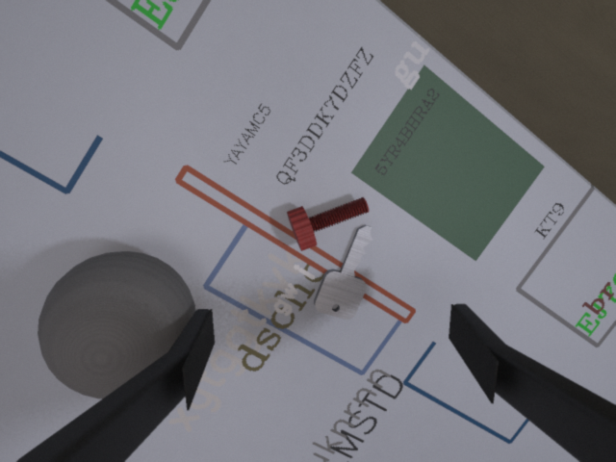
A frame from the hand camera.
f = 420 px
### At what distance from the camera does the bolt at (321,220) appear? I need it in mm. A rough figure will do.
189 mm

### At what distance from the camera does the ball at (112,320) appear? I need it in mm. A rough figure will do.
141 mm

### At what distance from the camera does the key at (345,281) appear? I need it in mm. A rough figure will do.
207 mm

